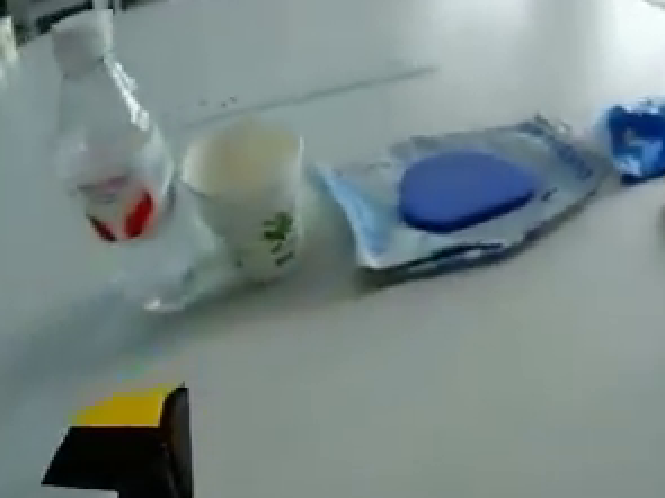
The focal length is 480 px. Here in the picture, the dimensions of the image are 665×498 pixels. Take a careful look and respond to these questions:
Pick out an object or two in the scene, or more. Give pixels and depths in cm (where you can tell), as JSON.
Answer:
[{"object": "white paper cup", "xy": [244, 199], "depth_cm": 24.7}, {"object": "smooth white table", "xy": [424, 375], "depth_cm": 24.5}, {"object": "flat clear pouch", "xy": [458, 194]}, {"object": "clear plastic bottle", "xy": [109, 172]}]

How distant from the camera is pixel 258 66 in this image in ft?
1.819

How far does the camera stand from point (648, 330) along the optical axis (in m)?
0.239

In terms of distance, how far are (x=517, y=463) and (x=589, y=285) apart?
0.132 metres

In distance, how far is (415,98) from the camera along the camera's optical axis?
1.522ft

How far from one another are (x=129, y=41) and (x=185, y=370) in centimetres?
64.1

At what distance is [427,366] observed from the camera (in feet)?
0.817

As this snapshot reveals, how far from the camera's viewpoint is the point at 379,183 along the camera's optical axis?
34.6cm

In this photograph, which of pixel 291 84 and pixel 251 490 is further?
pixel 291 84

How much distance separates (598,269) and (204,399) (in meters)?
0.255

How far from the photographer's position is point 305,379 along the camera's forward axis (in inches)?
9.92

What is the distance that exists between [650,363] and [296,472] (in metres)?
0.200

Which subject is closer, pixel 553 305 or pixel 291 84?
pixel 553 305

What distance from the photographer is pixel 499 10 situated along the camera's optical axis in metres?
0.679

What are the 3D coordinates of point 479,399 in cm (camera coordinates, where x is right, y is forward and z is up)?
(7.2, 23.0, -7.9)

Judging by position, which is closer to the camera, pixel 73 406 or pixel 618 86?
pixel 73 406

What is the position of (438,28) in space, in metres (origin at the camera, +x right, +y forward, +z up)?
(0.141, 0.613, 0.312)

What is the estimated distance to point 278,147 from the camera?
285 millimetres
